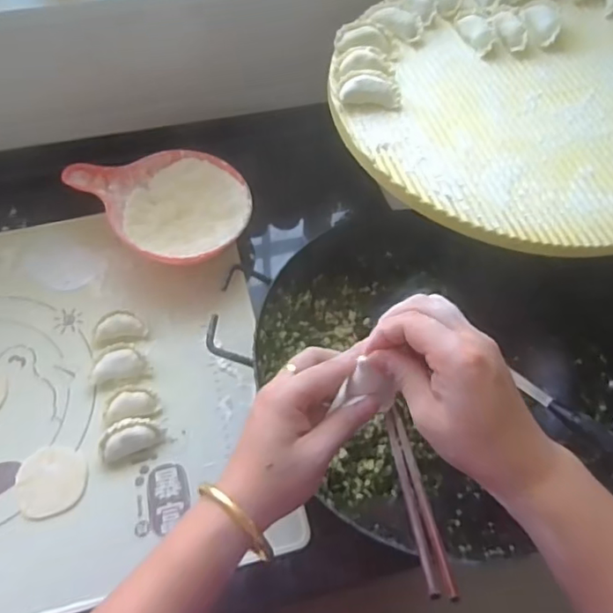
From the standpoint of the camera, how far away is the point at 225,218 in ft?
2.243

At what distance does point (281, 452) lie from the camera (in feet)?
1.098

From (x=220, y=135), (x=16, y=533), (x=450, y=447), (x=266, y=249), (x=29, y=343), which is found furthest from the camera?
(x=266, y=249)

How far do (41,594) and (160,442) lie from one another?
0.158 meters

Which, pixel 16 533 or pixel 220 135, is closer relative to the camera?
pixel 16 533

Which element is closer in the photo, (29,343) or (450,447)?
(450,447)

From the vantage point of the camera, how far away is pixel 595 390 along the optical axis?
56.3cm

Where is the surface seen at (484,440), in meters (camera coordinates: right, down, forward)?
(0.093, 0.069, 0.309)

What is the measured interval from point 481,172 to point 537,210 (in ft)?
0.196

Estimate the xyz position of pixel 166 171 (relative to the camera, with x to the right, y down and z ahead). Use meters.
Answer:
(-0.183, -0.177, 0.697)

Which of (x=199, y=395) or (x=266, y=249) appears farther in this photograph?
(x=266, y=249)

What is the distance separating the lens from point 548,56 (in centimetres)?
57.6

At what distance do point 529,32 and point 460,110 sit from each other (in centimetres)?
14.0

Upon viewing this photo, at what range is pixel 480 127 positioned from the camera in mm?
531

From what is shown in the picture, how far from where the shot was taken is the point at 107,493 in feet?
1.829

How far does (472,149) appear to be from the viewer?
51.7 centimetres

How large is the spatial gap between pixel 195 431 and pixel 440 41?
0.496 metres

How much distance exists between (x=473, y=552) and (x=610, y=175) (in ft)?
1.141

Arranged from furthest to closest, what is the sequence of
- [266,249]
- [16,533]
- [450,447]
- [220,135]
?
1. [266,249]
2. [220,135]
3. [16,533]
4. [450,447]

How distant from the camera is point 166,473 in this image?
1.865 feet

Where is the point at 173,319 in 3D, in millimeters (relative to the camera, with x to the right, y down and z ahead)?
(-155, 13, 643)

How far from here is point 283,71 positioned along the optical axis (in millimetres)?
923

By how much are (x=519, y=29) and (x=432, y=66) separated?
9.7 centimetres
